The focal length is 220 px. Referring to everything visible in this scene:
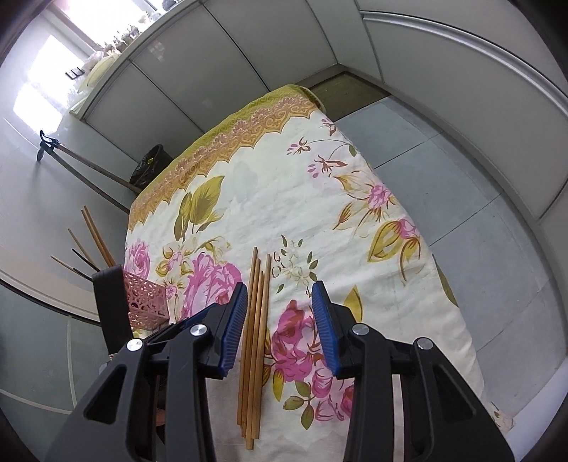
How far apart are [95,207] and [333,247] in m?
0.917

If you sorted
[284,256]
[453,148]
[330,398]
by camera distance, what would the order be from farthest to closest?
[453,148] → [284,256] → [330,398]

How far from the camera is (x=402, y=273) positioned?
0.192 metres

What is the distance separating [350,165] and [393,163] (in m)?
0.430

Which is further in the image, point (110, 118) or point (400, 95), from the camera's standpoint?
point (110, 118)

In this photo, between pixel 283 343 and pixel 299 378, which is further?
pixel 283 343

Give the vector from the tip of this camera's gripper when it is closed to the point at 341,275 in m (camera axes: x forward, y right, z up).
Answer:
(0.096, 0.065, -0.007)

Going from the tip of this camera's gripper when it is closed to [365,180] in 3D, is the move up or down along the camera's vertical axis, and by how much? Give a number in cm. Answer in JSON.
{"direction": "up", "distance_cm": 10.7}

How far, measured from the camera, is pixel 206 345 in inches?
2.77

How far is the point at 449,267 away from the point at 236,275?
1.609ft

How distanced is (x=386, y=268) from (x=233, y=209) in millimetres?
251

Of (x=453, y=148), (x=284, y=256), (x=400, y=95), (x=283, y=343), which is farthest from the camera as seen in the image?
(x=400, y=95)

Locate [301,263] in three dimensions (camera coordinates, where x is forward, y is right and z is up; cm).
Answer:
(25.6, 2.6, -3.3)

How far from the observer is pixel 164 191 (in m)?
0.502

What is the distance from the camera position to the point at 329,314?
0.091 meters

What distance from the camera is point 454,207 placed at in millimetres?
453

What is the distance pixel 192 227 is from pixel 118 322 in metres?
0.281

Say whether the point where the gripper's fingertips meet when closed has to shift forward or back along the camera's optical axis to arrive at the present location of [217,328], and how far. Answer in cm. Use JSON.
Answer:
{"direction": "back", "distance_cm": 5.0}

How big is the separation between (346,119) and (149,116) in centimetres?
92.8

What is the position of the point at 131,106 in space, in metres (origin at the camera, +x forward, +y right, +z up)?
(0.741, -0.722, 0.629)

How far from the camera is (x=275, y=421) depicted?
0.181 metres

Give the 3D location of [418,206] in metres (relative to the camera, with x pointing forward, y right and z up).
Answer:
(0.511, 0.380, 0.080)

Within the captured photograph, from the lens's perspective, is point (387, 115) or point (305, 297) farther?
point (387, 115)

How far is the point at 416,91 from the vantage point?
49.6 centimetres

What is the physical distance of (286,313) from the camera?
0.237 metres

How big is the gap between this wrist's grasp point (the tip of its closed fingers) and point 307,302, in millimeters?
111

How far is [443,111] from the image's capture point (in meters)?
0.435
